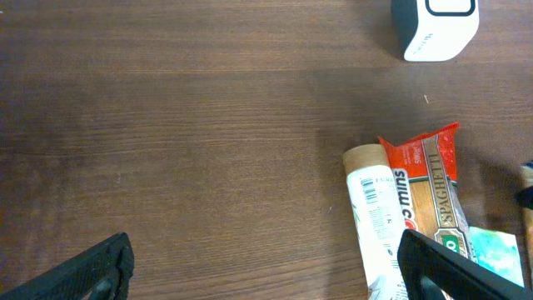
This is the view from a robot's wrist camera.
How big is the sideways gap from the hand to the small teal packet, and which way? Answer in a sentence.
The sideways correction needed to align the end effector with the small teal packet is 242 millimeters to the right.

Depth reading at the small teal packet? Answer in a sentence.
The estimated depth of the small teal packet from the camera is 286 millimeters.

